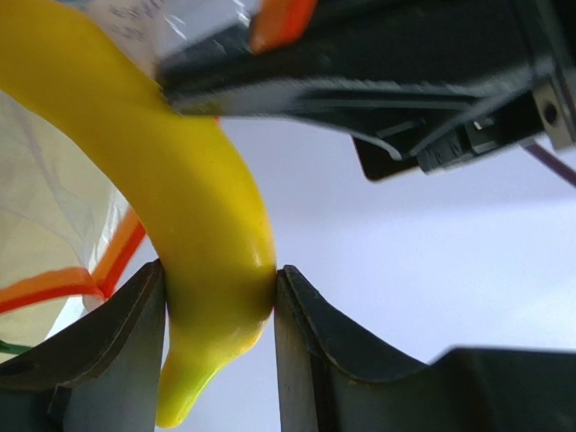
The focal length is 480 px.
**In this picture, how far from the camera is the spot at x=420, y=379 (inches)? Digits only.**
1.7

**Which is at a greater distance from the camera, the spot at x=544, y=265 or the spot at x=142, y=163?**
spot at x=544, y=265

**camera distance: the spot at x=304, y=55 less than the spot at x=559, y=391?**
No

